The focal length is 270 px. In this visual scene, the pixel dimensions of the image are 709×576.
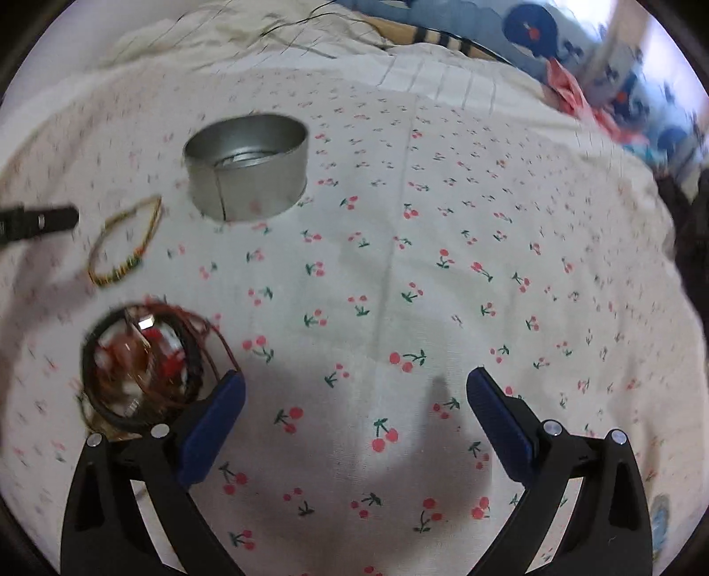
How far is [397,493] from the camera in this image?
0.10 meters

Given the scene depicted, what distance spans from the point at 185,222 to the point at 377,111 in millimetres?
274

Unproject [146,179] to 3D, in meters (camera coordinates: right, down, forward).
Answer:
(-0.201, -0.113, 0.187)

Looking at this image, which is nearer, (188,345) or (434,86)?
(188,345)

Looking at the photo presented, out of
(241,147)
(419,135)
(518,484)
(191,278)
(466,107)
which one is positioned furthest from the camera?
(466,107)

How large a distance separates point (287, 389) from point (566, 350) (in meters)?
0.19

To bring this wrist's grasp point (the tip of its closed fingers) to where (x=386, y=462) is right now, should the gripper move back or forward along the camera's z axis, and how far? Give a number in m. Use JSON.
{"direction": "back", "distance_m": 0.019}

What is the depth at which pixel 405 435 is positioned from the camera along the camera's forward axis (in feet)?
0.39

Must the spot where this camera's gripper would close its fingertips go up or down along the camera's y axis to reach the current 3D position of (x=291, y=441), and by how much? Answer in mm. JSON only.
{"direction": "down", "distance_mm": 31}

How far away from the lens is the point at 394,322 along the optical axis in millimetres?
149

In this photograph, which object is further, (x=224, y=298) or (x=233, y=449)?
(x=224, y=298)

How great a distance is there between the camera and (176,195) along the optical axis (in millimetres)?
184

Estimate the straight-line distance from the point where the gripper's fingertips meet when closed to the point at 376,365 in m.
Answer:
0.01

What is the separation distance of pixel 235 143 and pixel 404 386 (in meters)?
0.24

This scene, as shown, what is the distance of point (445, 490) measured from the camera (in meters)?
0.10

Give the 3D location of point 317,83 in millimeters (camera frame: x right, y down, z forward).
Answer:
(-61, -341, 335)

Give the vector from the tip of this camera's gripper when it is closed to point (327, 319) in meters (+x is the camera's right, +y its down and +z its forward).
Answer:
(-0.016, -0.025, 0.018)

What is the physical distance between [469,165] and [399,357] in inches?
9.22

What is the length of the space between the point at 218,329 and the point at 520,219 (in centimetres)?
25.7

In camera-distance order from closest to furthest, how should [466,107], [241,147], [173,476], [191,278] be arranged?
[173,476] < [191,278] < [241,147] < [466,107]

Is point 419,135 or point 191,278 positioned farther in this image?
point 419,135

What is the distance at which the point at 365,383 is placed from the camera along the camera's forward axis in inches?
5.20

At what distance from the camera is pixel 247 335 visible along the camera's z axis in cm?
13.8

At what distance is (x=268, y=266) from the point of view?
0.16m

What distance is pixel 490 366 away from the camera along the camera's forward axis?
140 millimetres

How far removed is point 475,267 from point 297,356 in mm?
130

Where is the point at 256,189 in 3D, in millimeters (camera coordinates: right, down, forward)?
(-67, -72, 166)
